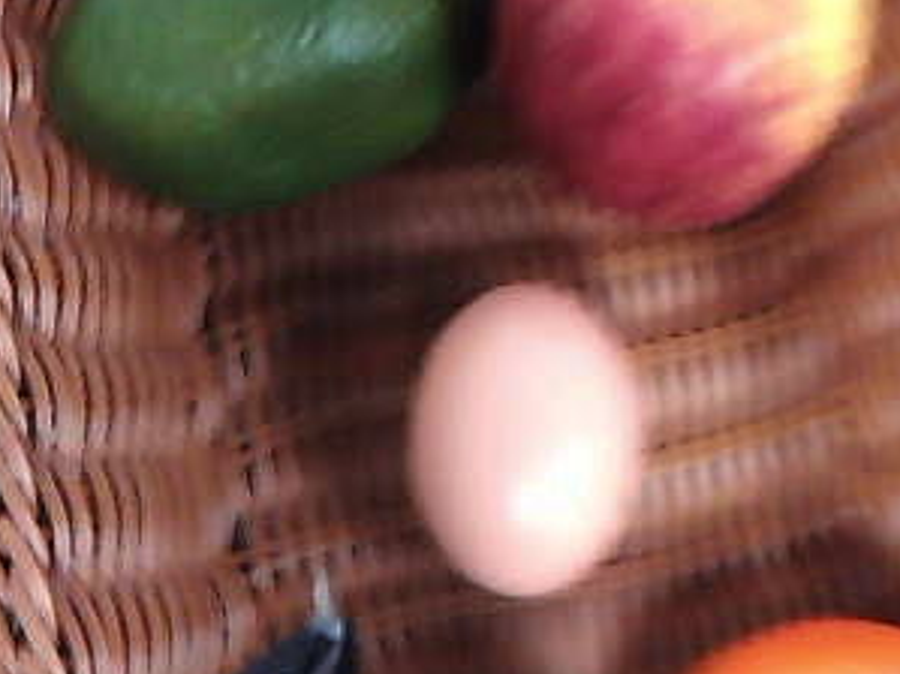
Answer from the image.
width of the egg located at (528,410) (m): 0.044
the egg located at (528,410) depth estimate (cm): 24.9
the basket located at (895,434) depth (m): 0.286
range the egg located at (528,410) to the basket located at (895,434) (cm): 8.3
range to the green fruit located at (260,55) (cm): 24.1
